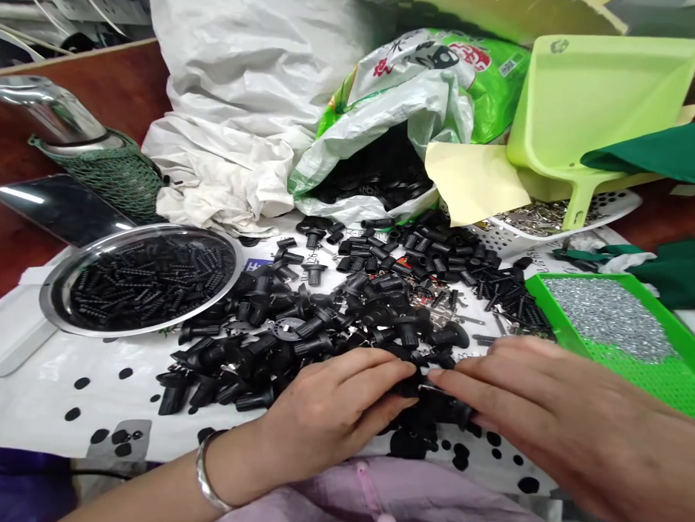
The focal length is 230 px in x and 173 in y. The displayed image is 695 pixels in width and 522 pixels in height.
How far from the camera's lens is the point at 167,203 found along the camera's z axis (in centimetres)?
33.1

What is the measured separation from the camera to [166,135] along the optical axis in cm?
40.1

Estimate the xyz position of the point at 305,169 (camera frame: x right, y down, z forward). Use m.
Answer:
(-0.062, -0.178, 0.340)

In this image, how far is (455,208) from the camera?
11.37 inches

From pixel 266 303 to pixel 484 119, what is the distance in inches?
17.60

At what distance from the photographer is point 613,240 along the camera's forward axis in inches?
15.74

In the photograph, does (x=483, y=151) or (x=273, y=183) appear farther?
(x=483, y=151)

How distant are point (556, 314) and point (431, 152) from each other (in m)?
0.31

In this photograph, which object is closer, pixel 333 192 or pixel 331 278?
pixel 331 278

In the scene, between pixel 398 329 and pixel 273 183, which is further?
pixel 273 183

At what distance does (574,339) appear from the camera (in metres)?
0.27

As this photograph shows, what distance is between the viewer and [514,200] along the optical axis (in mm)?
375

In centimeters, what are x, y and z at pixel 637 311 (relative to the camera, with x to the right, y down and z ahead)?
(38.1, 8.9, 29.8)

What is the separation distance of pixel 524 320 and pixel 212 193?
504 millimetres

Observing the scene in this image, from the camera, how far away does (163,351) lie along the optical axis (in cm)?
27.2

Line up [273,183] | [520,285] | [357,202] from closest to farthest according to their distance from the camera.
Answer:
[273,183]
[520,285]
[357,202]

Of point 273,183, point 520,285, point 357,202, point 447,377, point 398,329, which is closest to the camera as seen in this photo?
point 447,377

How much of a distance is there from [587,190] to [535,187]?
3.00 inches

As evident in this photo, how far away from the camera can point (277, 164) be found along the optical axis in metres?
0.32

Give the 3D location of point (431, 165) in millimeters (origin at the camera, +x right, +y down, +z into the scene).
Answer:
(100, -151, 274)

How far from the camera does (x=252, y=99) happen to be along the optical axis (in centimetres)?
36.6

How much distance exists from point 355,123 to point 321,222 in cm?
19.5

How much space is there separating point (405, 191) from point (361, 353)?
33.7 cm
